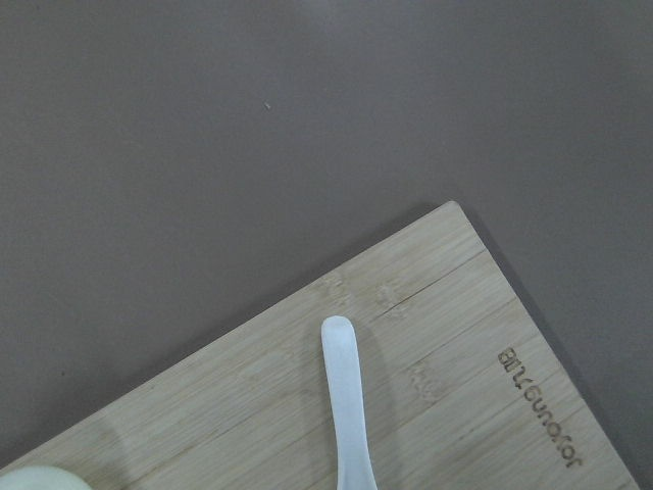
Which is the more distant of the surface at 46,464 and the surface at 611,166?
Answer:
surface at 611,166
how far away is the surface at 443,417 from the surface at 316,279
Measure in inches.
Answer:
3.9
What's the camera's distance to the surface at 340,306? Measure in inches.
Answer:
9.9
